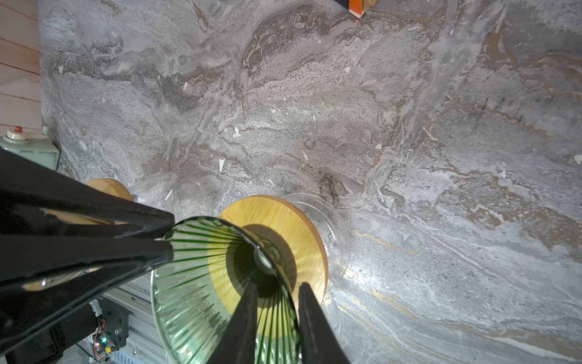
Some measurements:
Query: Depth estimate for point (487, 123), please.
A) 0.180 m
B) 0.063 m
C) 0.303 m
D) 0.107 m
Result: A
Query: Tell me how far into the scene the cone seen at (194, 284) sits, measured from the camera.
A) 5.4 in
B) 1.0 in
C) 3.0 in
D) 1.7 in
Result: A
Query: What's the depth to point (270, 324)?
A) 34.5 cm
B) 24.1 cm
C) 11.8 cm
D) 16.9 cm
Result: C
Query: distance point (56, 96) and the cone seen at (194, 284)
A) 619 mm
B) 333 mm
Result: A
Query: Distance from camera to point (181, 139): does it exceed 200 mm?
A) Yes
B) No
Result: A
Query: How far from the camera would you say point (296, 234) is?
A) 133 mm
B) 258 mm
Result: A
